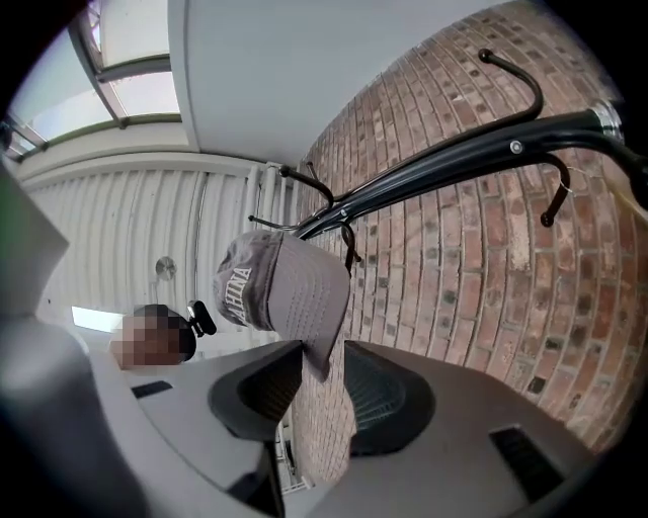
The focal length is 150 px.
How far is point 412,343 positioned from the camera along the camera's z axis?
427 millimetres

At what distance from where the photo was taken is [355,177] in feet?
2.344

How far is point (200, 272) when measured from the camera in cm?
136.2

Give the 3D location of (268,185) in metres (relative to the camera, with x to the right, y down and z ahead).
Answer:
(-0.508, -0.720, 1.304)

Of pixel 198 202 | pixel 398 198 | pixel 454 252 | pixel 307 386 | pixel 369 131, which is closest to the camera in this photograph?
pixel 398 198

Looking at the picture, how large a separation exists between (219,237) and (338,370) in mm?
1649

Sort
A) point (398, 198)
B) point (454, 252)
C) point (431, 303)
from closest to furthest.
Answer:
point (398, 198)
point (454, 252)
point (431, 303)

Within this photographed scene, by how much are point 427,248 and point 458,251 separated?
0.093 m

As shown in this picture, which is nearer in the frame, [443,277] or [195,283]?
[443,277]

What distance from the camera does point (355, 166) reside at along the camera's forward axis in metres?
0.715

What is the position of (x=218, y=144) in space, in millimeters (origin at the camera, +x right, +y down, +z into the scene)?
(-1014, -1145, 1084)

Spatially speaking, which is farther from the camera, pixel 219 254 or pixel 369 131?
pixel 219 254

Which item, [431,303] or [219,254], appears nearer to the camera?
[431,303]

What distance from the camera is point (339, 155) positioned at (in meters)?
0.844

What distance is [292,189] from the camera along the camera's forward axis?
63.50 inches

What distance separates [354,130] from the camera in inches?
28.03

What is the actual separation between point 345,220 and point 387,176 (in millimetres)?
115

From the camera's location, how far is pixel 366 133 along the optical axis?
2.093 ft

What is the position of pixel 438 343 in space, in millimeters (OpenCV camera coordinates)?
(341, 240, 352)

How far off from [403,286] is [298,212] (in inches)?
47.94

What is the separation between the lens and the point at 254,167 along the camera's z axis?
1.247m

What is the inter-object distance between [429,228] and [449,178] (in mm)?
322

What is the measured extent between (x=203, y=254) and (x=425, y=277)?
72.97 inches
